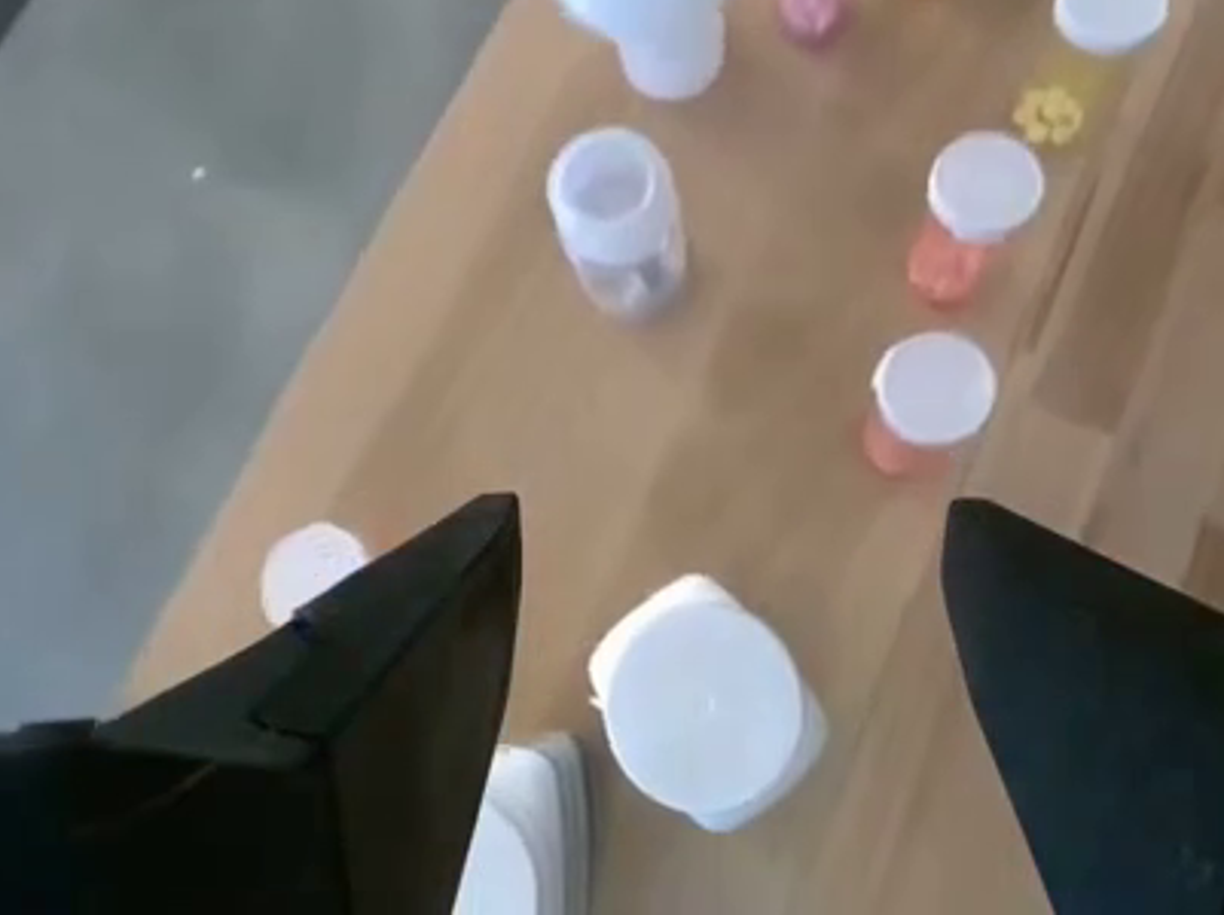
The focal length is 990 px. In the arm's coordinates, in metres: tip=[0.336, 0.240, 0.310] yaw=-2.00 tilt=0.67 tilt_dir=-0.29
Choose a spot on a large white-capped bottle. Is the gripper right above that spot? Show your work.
Large white-capped bottle: pixel (703, 712)
Spot straight below the gripper: (767, 612)
Gap right in the image ≈ -0.012 m
Gap up in the image ≈ -0.019 m
Image right, in the arm's axes = (cos(yaw), sin(yaw)) = (cos(-2.00), sin(-2.00)) = (-0.416, -0.909)
Image up, in the arm's axes = (-sin(yaw), cos(yaw)) = (0.909, -0.416)
Move = gap right · image right + gap up · image up = -0.012 · (-0.416, -0.909) + (-0.019) · (0.909, -0.416) = (-0.012, 0.019) m
Target = tip + move = (0.336, 0.240) + (-0.012, 0.019) = (0.324, 0.259) m
Length of the move = √((-0.012)² + 0.019²) = 0.022 m
Lined up (within 0.02 m)? 0.022 ≥ 0.02, so no
